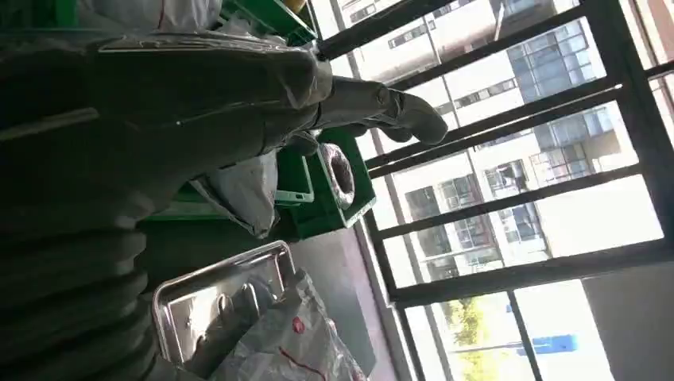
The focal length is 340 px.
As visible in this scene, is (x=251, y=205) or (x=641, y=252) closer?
(x=251, y=205)

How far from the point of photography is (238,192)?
0.947 feet

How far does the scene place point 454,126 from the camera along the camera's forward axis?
2.366 m

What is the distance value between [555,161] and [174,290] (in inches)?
89.90

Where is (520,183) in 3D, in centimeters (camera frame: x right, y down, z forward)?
(111.9, -5.4, 213.8)

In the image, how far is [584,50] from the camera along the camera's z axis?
1.989 m

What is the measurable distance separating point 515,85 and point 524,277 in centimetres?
121.7

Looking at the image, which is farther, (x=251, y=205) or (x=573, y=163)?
(x=573, y=163)

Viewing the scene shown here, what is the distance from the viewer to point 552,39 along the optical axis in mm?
2074

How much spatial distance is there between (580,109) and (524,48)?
0.525 metres

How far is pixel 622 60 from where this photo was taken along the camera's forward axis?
73.43 inches

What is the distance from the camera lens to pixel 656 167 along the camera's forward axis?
176.9 centimetres

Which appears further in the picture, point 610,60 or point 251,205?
point 610,60

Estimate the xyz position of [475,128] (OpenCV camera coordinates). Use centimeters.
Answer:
(88.7, -42.4, 226.8)

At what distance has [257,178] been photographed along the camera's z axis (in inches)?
11.37

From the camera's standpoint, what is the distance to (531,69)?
213.3 cm

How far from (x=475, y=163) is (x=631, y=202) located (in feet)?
2.809

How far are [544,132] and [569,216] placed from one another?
526mm

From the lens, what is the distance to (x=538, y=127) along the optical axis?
6.894 feet

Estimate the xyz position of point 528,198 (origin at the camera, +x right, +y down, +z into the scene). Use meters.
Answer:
(1.149, 0.040, 2.099)

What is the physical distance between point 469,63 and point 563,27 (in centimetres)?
56.3
